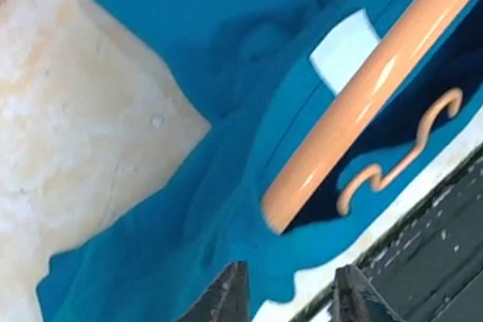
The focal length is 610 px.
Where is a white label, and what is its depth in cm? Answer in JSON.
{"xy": [349, 44], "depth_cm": 21.4}
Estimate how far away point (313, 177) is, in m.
0.174
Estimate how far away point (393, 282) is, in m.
0.443
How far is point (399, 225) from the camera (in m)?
0.447
